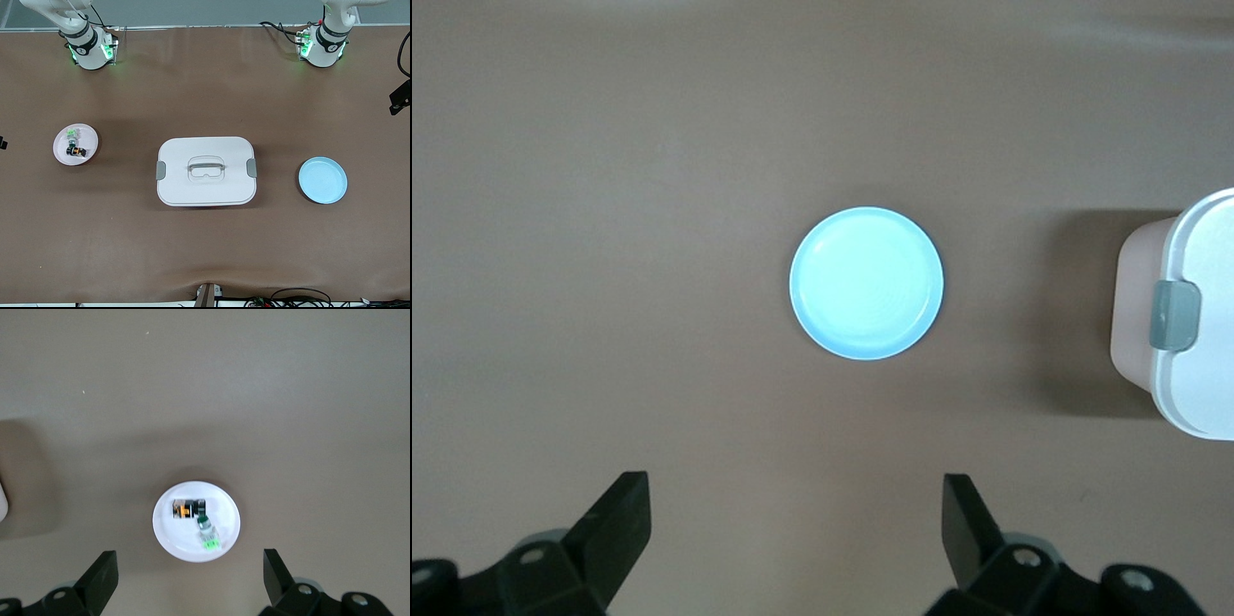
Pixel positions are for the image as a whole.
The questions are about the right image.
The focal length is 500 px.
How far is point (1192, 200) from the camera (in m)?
0.591
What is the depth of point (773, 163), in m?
0.608
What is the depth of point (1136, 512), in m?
0.638
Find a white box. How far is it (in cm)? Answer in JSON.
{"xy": [1198, 384], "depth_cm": 46.4}
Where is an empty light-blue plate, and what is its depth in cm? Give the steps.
Location: (865, 284)
Opposite edges: (790, 283), (944, 283)
Apparent size = 944 − 790 = 154 px
Physical size ≈ 18.7 cm
Distance from the camera = focal length × physical size / apparent size = 500 × 18.7 / 154 = 60.7 cm
